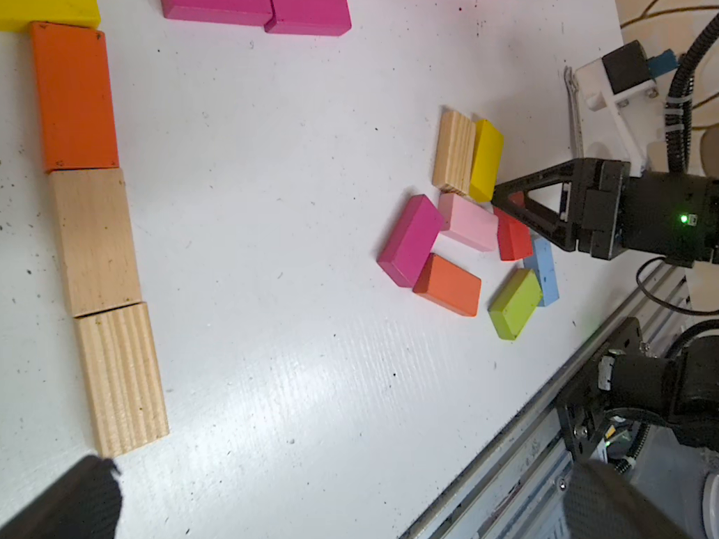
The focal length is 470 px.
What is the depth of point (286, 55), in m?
0.295
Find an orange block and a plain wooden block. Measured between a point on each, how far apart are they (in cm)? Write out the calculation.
Orange block: at (76, 109), depth ≈ 20.7 cm
Plain wooden block: at (99, 266), depth ≈ 20.7 cm
Difference in the image plane ≈ 6.6 cm
Depth difference = 20.7 − 20.7 = 0.0 cm
Distance = √(difference in the image plane² + depth difference²) = √(6.6² + 0.0²) = 6.6 cm
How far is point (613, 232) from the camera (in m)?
0.345
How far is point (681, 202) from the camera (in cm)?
32.6
